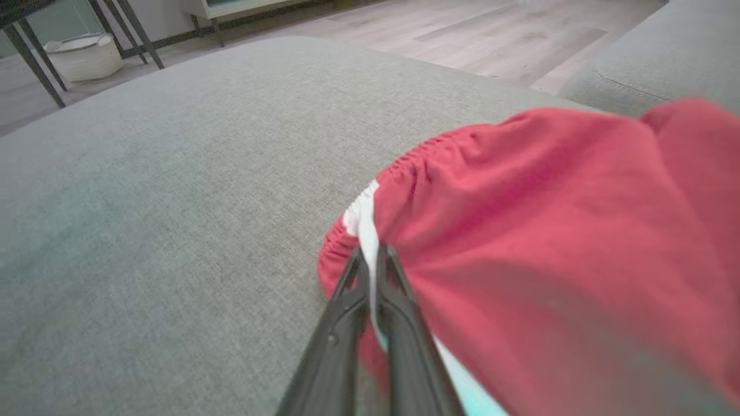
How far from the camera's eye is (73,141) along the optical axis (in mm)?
230

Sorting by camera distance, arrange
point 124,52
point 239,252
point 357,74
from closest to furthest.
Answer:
point 239,252 → point 357,74 → point 124,52

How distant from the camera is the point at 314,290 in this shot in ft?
0.384

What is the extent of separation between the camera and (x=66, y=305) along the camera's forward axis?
12.7 centimetres

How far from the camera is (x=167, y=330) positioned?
112 millimetres

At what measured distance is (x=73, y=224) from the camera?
161 millimetres

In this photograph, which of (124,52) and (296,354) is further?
(124,52)

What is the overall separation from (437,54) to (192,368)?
1.584m

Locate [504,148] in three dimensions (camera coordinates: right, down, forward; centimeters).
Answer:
(6.3, -3.9, 13.3)

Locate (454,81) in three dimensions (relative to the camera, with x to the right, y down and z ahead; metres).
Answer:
(0.078, -0.139, 0.263)

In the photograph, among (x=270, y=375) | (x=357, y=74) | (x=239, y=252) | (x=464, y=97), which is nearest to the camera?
(x=270, y=375)

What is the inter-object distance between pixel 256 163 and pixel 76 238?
0.107 metres

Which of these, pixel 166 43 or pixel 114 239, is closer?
pixel 114 239

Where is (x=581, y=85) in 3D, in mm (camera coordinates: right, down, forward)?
(305, -210, 400)

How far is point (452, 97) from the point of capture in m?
0.230

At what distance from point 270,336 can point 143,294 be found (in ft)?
0.221

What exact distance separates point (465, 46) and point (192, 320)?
66.99 inches

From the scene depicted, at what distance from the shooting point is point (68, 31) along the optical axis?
1366mm

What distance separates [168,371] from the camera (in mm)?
102

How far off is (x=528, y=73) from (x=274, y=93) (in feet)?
4.271

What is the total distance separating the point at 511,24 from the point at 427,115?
2011 mm

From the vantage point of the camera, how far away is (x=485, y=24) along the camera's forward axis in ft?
5.442
